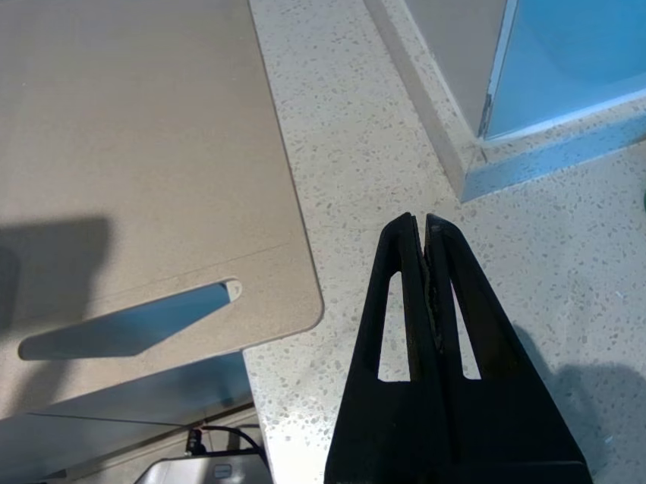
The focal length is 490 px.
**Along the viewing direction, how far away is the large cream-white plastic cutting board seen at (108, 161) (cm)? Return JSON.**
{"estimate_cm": 39.2}

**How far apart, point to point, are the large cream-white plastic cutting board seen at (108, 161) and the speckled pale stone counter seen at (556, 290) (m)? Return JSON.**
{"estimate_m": 0.337}

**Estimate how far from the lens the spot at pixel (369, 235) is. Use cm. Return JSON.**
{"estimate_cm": 33.2}

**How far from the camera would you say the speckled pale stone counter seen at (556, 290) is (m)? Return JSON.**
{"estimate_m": 0.290}

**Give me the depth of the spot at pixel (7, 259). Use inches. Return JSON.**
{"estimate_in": 14.4}

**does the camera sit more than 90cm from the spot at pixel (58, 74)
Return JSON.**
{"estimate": false}

